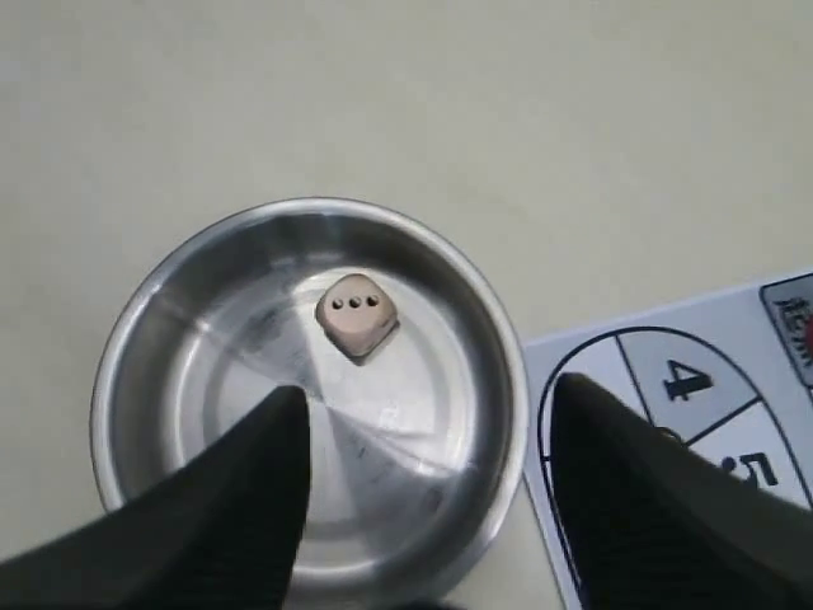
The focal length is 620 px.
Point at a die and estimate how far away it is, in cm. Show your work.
Pixel: (355, 314)
Opposite edges: (329, 288), (383, 342)
Span in pixels = √((383 - 329)² + (342 - 288)²) = 76 px
Physical span ≈ 3.7 cm
Depth = focal length × physical span / span in pixels = 620 × 3.7 / 76 = 30.2 cm
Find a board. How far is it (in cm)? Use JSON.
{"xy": [712, 381], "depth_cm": 30.5}
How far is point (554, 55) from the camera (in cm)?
36.6
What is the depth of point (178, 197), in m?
0.335
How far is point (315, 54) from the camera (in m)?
0.365
